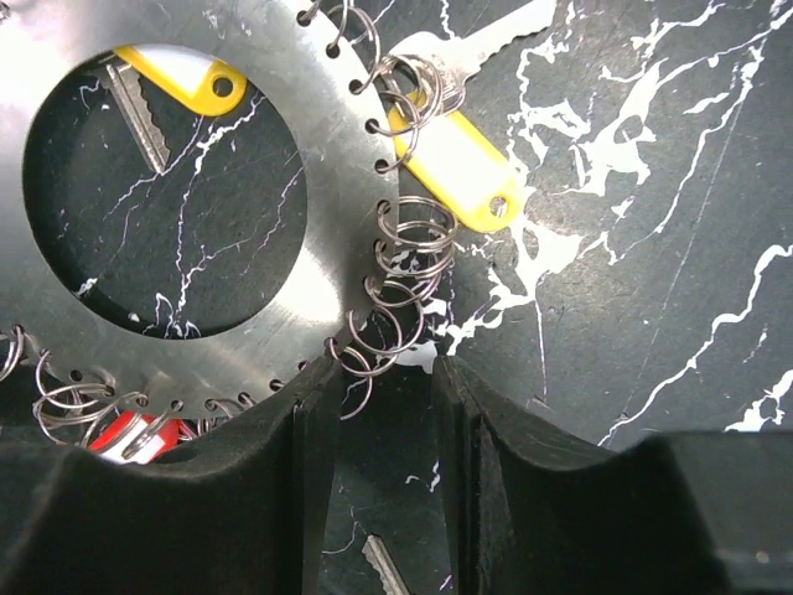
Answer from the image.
Vertical direction in the photo, the red tag located at (166, 434) to the key located at (117, 74): up.
Vertical direction of the yellow tag located at (200, 81) from the red tag located at (166, 434) in the frame: up
Horizontal centring requires the red tag located at (166, 434) to move toward the right.
